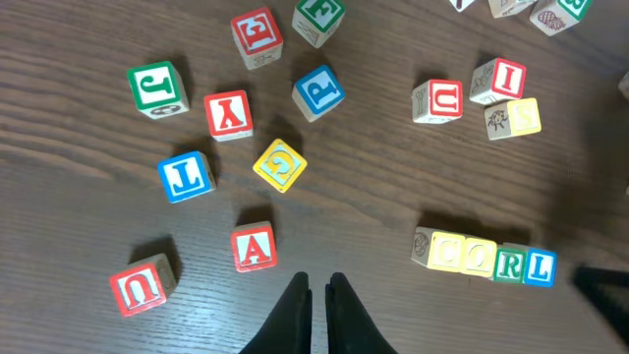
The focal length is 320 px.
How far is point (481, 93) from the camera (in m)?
0.281
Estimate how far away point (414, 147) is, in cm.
28.7
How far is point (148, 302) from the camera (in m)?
0.219
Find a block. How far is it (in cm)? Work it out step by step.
Location: (155, 84)
Opposite edges: (133, 96), (182, 84)
Span in the image = sqrt((182 - 133)**2 + (96 - 84)**2) = 50 px
Physical span ~ 3.3 cm
Distance from the camera = focal length * physical span / span in the image = 320 * 3.3 / 50 = 21.1 cm
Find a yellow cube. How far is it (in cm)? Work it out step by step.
Location: (280, 165)
Opposite edges: (267, 181), (293, 149)
Span in the image = sqrt((293 - 267)**2 + (181 - 149)**2) = 41 px
Physical span ~ 3.0 cm
Distance from the camera = focal length * physical span / span in the image = 320 * 3.0 / 41 = 23.4 cm
